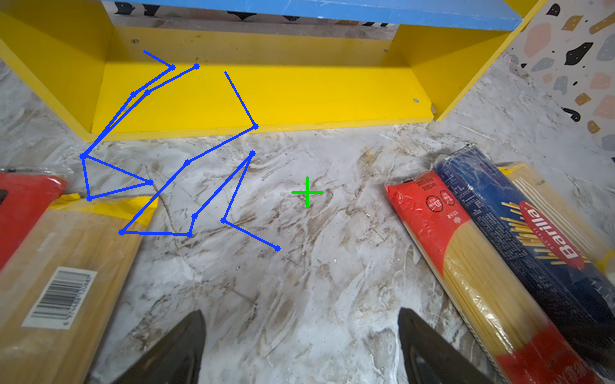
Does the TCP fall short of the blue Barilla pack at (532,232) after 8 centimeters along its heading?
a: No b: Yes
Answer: b
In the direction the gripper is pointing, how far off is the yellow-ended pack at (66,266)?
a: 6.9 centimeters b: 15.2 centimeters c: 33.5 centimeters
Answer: a
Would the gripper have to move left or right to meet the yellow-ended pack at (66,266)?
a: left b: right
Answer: a
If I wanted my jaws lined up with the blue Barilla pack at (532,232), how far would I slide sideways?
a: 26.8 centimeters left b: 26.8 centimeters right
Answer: b
